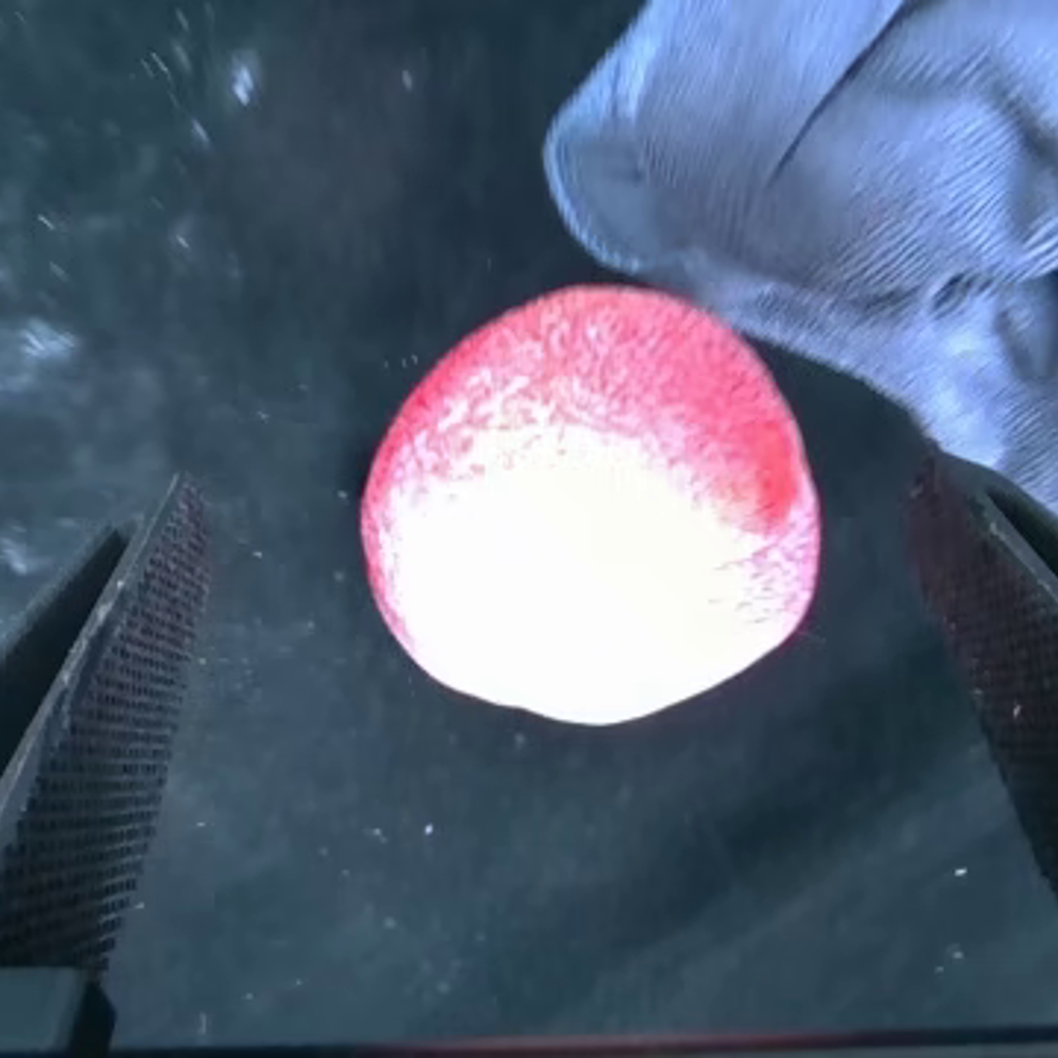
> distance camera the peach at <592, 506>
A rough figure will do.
About 122 mm
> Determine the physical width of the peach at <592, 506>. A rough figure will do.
About 62 mm
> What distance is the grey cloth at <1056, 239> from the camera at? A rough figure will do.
About 130 mm
